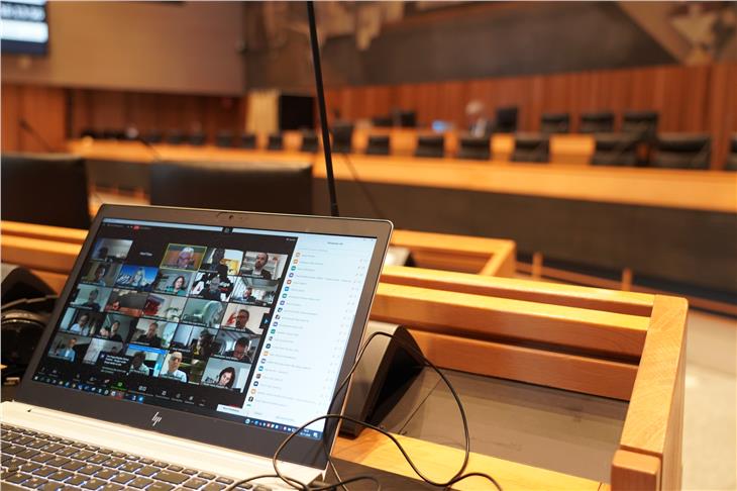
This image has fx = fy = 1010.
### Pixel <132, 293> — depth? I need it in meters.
2.69

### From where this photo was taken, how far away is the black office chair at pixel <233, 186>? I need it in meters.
3.29

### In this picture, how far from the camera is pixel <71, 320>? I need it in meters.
2.71

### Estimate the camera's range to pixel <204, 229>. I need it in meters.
2.69

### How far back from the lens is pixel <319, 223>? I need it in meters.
2.63

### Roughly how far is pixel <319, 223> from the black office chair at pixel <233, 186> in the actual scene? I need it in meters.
0.74

